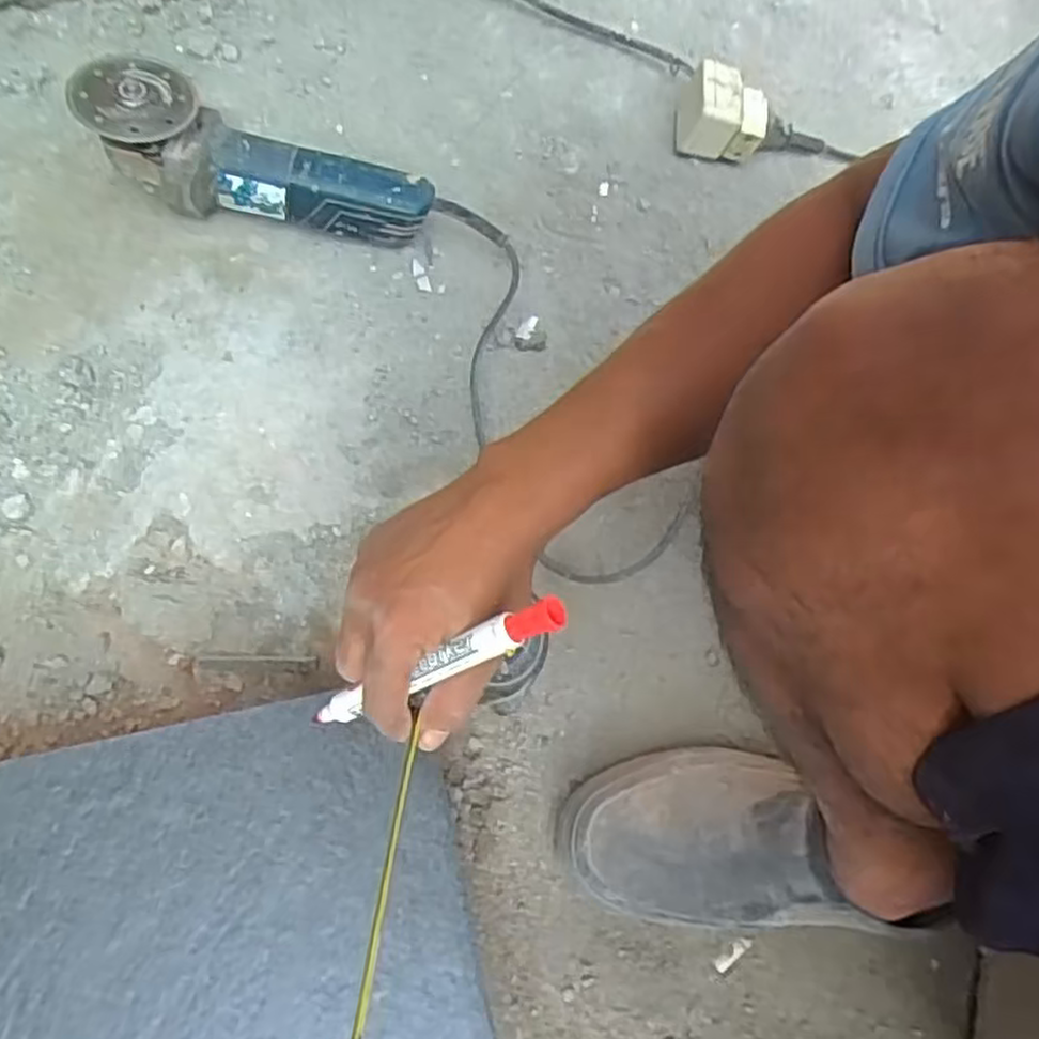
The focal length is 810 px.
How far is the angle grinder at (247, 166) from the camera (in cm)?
68.2
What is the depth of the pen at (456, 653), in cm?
37.9
